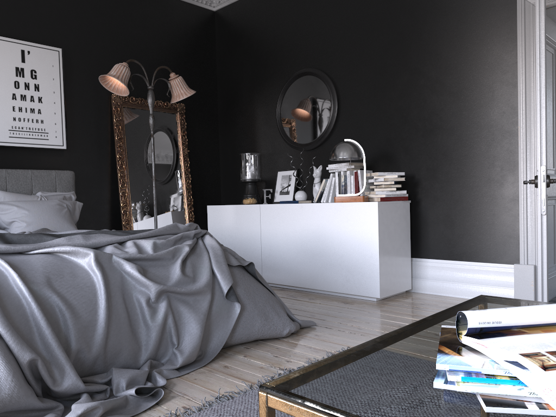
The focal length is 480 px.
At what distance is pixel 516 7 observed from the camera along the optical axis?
12.8ft

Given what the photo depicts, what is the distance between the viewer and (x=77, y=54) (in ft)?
17.1

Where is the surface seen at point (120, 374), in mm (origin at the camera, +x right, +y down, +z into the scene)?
(-761, 759, 2332)

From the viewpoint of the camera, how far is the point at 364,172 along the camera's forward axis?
442 cm

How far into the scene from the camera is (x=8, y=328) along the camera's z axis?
81.4 inches

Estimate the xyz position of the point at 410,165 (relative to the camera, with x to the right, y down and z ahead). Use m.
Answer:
(1.28, -0.51, 4.64)

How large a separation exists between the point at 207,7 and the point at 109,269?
4.90 metres

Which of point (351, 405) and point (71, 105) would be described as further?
point (71, 105)

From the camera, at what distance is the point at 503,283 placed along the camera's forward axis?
13.3 feet

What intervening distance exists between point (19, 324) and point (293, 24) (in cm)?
457

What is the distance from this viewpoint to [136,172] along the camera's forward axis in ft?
18.4

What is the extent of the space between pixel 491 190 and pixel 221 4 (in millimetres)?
4316

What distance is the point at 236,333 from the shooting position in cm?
300

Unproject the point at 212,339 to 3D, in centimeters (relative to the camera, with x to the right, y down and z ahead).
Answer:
(-40, 72, 288)

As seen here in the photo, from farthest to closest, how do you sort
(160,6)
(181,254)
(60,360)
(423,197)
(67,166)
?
1. (160,6)
2. (67,166)
3. (423,197)
4. (181,254)
5. (60,360)

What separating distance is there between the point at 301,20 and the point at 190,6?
169 cm

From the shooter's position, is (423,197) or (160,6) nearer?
(423,197)

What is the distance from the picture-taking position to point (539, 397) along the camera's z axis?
72cm

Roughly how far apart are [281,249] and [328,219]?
2.30 ft

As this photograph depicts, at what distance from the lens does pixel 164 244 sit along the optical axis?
3051 millimetres

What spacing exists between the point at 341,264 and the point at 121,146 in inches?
113

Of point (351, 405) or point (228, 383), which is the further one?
point (228, 383)

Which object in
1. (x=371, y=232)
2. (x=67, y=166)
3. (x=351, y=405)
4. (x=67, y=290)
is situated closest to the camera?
(x=351, y=405)
